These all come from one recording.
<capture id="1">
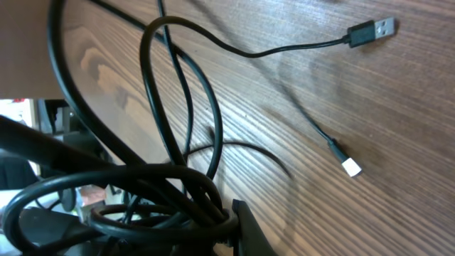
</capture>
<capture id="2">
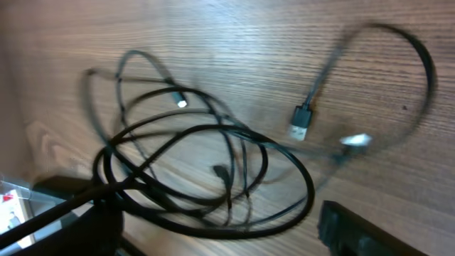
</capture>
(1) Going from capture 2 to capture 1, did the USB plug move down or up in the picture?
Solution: up
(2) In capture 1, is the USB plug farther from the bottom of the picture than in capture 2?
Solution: yes
